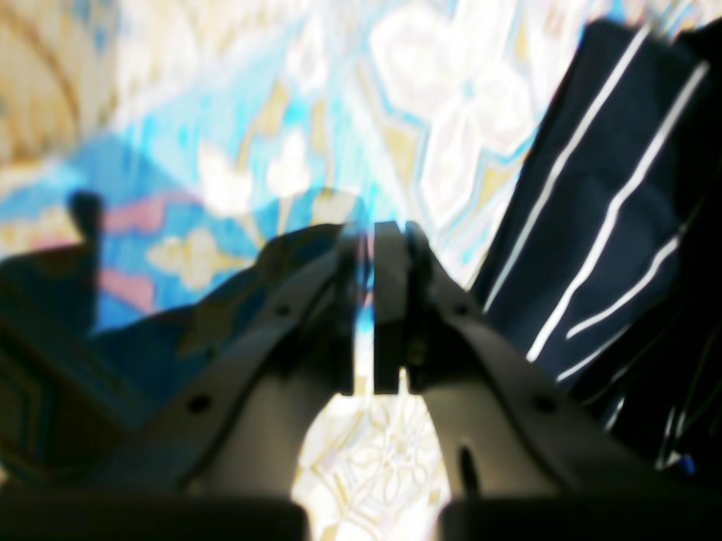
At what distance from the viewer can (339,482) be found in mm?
152

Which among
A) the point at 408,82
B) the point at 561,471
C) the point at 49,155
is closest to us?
the point at 561,471

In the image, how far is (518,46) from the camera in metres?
0.17

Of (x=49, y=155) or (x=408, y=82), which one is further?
(x=408, y=82)

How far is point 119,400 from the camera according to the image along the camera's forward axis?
0.360 feet

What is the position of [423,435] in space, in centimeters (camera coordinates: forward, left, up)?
(17.0, -2.6, -6.9)

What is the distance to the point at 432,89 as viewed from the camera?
145 mm

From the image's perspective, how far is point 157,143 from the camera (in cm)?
10.4

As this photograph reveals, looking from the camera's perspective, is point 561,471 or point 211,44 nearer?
point 561,471

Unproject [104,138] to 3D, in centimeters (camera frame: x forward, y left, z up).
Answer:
(9.9, 6.0, 3.1)

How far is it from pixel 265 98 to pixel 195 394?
8.4cm

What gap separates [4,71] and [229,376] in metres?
0.08

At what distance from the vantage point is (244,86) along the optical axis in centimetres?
11.2

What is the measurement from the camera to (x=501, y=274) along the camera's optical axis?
0.17 meters

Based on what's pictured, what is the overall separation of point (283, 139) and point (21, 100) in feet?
0.19

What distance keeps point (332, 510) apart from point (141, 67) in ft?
0.50

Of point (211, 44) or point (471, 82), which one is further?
point (471, 82)

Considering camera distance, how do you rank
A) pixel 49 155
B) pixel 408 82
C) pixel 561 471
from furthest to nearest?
pixel 408 82, pixel 49 155, pixel 561 471

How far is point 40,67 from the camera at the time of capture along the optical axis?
9.1 centimetres

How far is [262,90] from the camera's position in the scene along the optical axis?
115 mm

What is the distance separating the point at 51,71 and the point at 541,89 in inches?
6.78

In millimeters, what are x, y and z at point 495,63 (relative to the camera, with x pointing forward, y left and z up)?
(160, -53, 82)

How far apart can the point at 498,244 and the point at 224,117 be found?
11.3 cm
